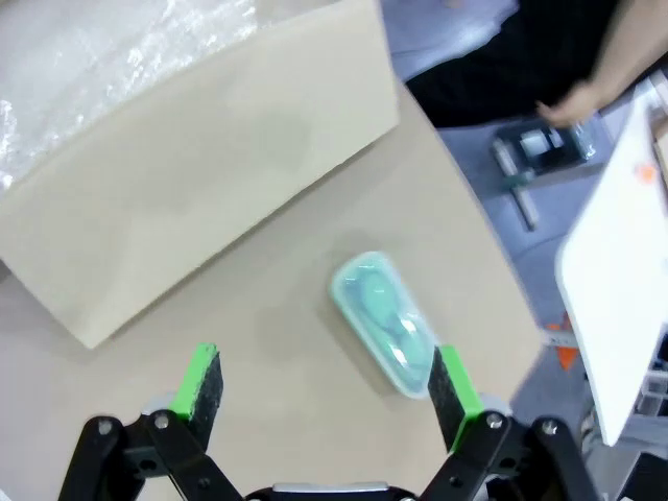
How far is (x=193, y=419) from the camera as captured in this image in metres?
0.10

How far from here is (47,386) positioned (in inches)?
9.29

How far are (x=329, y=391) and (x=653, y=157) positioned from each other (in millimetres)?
1224

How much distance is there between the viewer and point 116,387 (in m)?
0.26

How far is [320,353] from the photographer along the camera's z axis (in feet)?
1.12

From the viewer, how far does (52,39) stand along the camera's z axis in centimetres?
23.1

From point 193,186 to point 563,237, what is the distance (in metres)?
2.13

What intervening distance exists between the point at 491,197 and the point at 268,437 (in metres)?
1.59

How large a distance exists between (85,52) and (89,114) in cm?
6.7

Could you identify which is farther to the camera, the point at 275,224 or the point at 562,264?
the point at 562,264

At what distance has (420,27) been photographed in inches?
64.41

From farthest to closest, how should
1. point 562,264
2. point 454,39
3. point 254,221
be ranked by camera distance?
point 454,39
point 562,264
point 254,221

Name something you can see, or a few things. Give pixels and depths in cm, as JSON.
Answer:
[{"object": "tan table", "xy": [260, 346], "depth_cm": 31.9}, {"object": "mint green case", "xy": [383, 323], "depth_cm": 35.8}]

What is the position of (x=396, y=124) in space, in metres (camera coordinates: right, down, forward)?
(0.067, -0.144, 0.389)

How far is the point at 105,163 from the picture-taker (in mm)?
191

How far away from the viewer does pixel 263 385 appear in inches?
12.52

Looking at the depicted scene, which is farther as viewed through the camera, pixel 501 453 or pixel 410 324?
pixel 410 324

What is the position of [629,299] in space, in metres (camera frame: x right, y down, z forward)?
(0.678, 0.095, 0.676)
